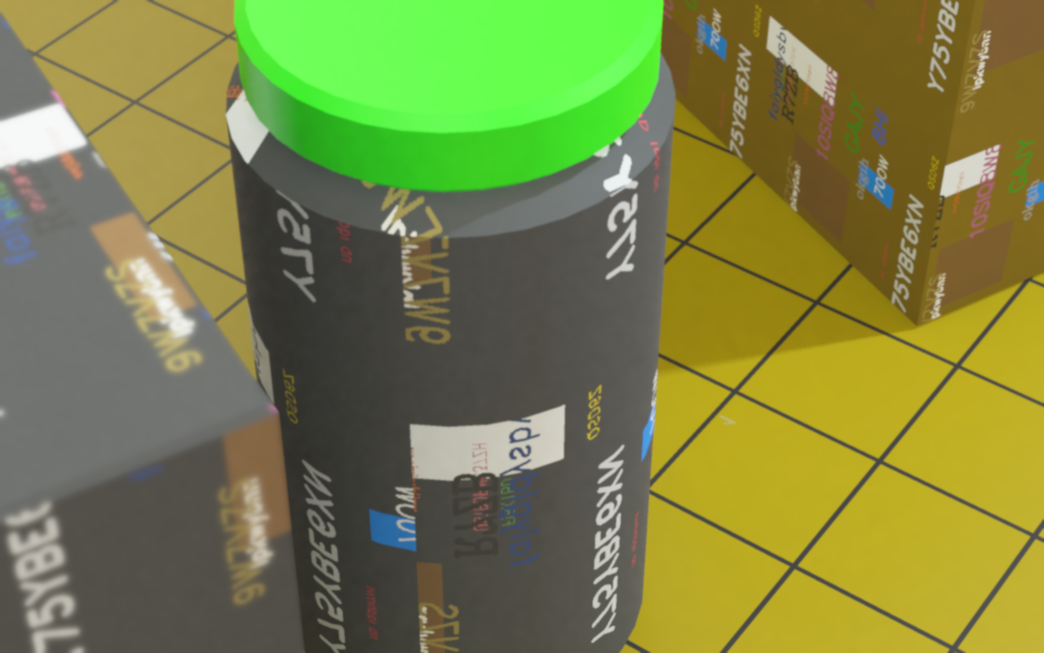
- What's the difference between how far the surface at (654, 435) is and how far the surface at (179, 372) is from the camera?
- 11.3 in, approximately.
- I'm checking: the surface at (1008, 403) further than 10 in from the camera? (yes/no)
- Yes.
- Relative to the camera, is the surface at (435, 247) nearer than the surface at (945, 300)? (yes/no)
- Yes.
- Find which of the surface at (384, 374) and the surface at (879, 109) lies farther from the camera.
- I think the surface at (879, 109).
